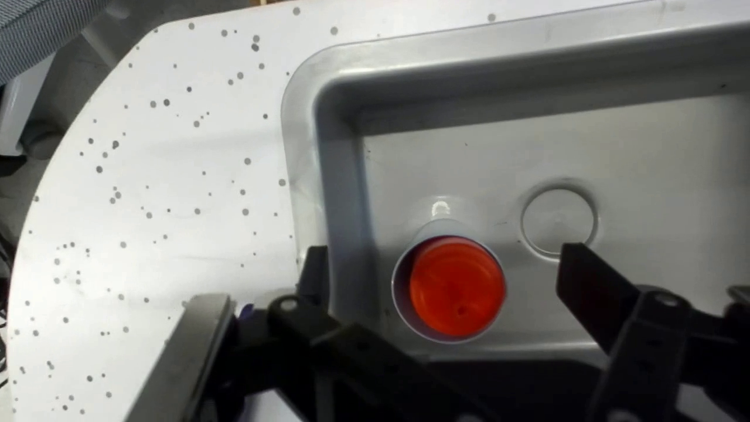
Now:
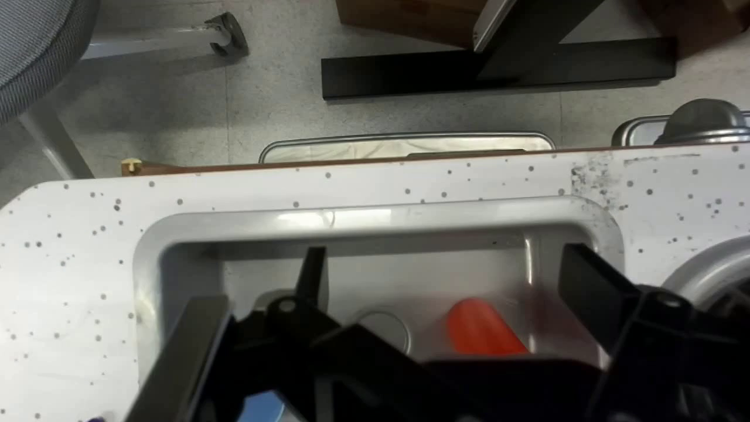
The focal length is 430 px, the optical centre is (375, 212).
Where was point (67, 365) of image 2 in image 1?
[213, 246]
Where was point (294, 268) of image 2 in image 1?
[446, 140]
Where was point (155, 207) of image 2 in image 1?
[303, 40]
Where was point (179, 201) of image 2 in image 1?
[333, 30]
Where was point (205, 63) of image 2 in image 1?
out of view
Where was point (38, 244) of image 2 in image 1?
[166, 102]
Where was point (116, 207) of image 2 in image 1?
[254, 47]
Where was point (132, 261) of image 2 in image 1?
[279, 114]
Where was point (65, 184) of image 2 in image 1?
[190, 23]
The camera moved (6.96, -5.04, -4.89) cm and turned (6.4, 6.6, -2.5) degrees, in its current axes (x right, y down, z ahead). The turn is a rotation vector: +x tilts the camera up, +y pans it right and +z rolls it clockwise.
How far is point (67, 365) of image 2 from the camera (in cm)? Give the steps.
Match in image 1: (213, 246)
Lens distortion: small
Without the rotation = (213, 246) rotated by (-6.4, -6.6, 2.5) degrees = (148, 289)
Shift in x = 148 - 67 = 81 px
Pixels from centre = 148 - 375 = -227 px
Depth = (focal length * move right - pixels from centre * move ahead) / shift = (430 * 6.96 - (-227) * (-4.89)) / 81 = (2992.8 - 1110.03) / 81 = 1882.77 / 81 = 23.2 cm
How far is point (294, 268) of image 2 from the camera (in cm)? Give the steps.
Match in image 1: (446, 140)
Lens distortion: small
Without the rotation = (446, 140) rotated by (-6.4, -6.6, 2.5) degrees = (397, 191)
Shift in x = 397 - 294 = 103 px
Pixels from centre = 397 - 375 = 22 px
Depth = (focal length * move right - pixels from centre * move ahead) / shift = (430 * 6.96 - 22 * (-4.89)) / 103 = (2992.8 - (-107.58)) / 103 = 3100.38 / 103 = 30.1 cm
